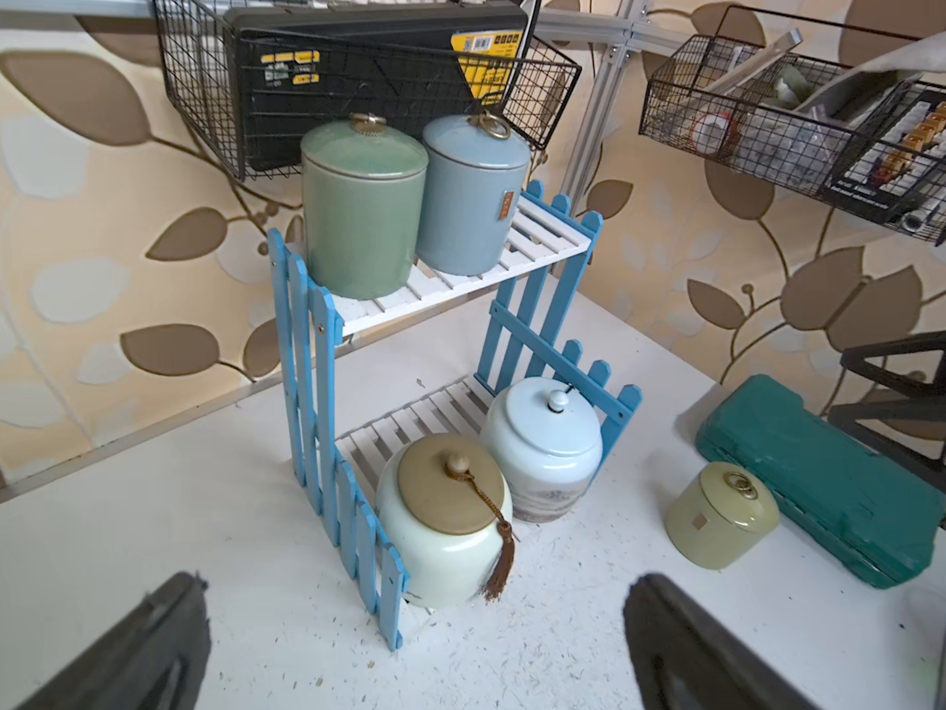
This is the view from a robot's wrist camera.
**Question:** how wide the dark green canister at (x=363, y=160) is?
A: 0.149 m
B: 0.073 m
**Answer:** B

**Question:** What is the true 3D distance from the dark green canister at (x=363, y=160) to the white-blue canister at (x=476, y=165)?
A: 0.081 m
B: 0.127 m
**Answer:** A

